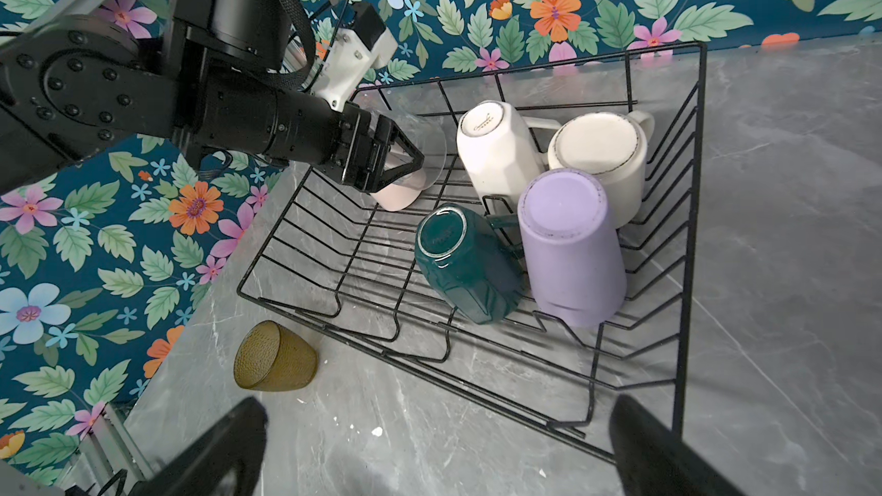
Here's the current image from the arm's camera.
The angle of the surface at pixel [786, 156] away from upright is 90 degrees.
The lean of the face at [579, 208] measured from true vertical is 88 degrees.
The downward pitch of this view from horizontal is 52 degrees.
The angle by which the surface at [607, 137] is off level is 4 degrees.
